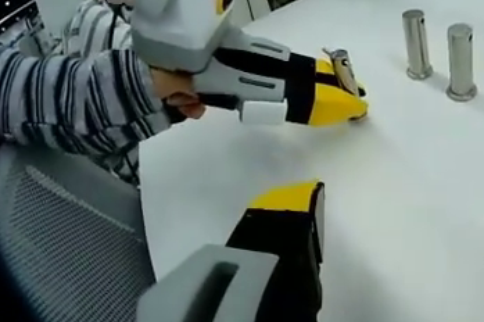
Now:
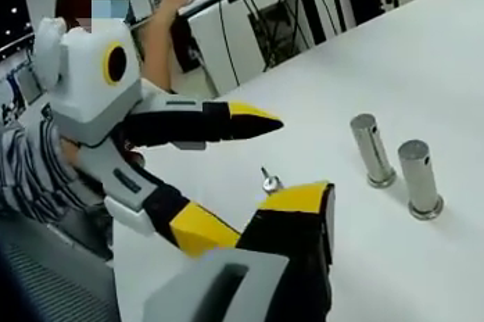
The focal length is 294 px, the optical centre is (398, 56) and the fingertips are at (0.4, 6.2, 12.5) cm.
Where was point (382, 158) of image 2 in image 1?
[424, 51]
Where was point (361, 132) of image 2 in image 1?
[411, 22]
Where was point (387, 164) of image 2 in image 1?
[427, 58]
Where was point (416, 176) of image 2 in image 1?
[459, 57]
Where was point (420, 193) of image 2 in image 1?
[460, 76]
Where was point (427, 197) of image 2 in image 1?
[465, 81]
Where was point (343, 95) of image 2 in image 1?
[373, 17]
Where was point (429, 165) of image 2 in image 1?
[471, 45]
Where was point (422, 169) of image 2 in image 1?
[466, 48]
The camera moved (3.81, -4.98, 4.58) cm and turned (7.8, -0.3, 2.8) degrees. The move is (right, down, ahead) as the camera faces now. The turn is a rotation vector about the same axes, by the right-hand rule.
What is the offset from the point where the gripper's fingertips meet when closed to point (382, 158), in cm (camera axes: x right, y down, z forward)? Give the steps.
In image 1: (424, 51)
Lens distortion: too large to triangulate
Depth by eye ≈ 22.0 cm
Right of the camera ≈ -1.3 cm
Down from the camera ≈ 8.0 cm
Offset = (right, down, depth) − fingertips = (-1.3, 8.0, 22.0) − (0.4, 6.2, 12.5) = (-1.7, 1.8, 9.5) cm
If I closed now, would that point be between the fingertips? no
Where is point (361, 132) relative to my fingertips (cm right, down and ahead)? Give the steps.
In image 1: (411, 22)
Lens distortion: small
Corrected for the turn = (411, 22) rotated by (-7.8, 0.3, -2.8) degrees = (412, 62)
Parallax in y = 62 − 132 = -70 px
Pixels from centre = 62 − 56 = 6 px
Depth = (focal length × move down − pixels from centre × move ahead) ÷ parallax = (294 × (-4.98) − 6 × 4.58) ÷ (-70) = (-1464.12 − 27.48) ÷ (-70) = -1491.6 ÷ (-70) = 21.3 cm
Right of the camera ≈ -2.8 cm
Down from the camera ≈ 5.7 cm
Offset = (right, down, depth) − fingertips = (-2.8, 5.7, 21.3) − (0.4, 6.2, 12.5) = (-3.2, -0.5, 8.8) cm
If I closed now, would that point be between the fingertips? no
